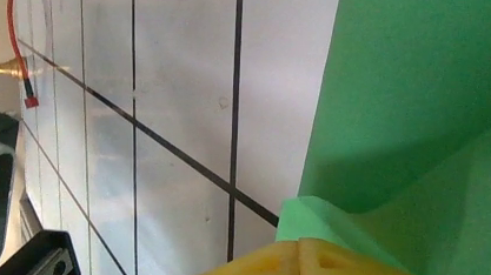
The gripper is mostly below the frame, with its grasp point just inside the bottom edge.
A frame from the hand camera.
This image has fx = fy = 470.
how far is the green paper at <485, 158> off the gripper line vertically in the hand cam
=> up by 0.027 metres
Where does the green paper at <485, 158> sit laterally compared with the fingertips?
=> right by 0.032 metres
